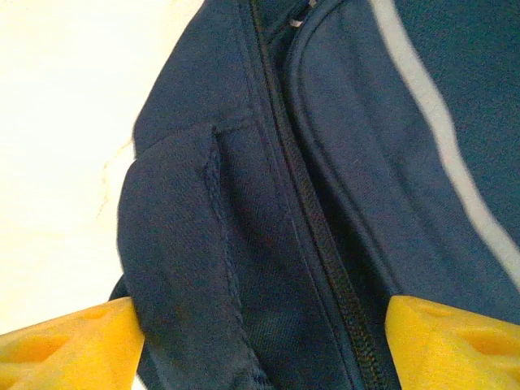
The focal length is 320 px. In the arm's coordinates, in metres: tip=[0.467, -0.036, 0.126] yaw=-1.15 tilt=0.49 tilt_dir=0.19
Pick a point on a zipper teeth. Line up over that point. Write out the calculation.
Zipper teeth: pixel (358, 336)
Spot straight below the gripper: (263, 307)
Gap right in the picture ≈ 0.027 m
Gap up in the picture ≈ -0.006 m
Picture right, in the arm's axes = (cos(yaw), sin(yaw)) = (cos(-1.15), sin(-1.15)) = (0.408, -0.913)
Picture up, in the arm's axes = (-sin(yaw), cos(yaw)) = (0.913, 0.408)
Move = gap right × picture right + gap up × picture up = 0.027 × (0.408, -0.913) + (-0.006) × (0.913, 0.408) = (0.006, -0.027) m
Goal = tip + move = (0.467, -0.036) + (0.006, -0.027) = (0.473, -0.063) m
Distance to move = √(0.006² + (-0.027)²) = 0.028 m
Lined up already (within 0.02 m)? 0.028 ≥ 0.02, so no
